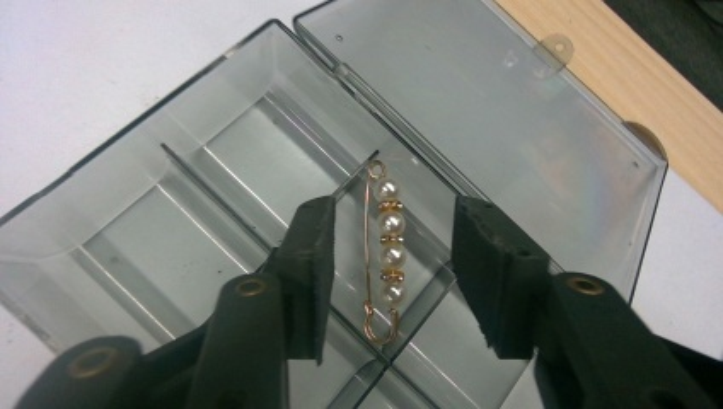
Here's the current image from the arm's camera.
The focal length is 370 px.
From where this photo was taken, how far away is the spot at (517, 29)? Round it. Tell me briefly. -> I'd say 8 inches.
I need the depth offset of the spot at (638, 84) relative to the spot at (128, 249), please. Round it. Tell me briefly. -> Estimated 4 inches.
Along the viewing direction, how far away is the spot at (435, 268)? Round it. Tell me briefly. -> 7 inches, roughly.
In this image, which is closer: the spot at (46, 230) or the spot at (75, 111)? Tell me briefly. -> The spot at (46, 230), by the look of it.
If I'm looking through this camera, how far away is the spot at (96, 207)? Round it. Tell me briefly. -> 6 inches, roughly.
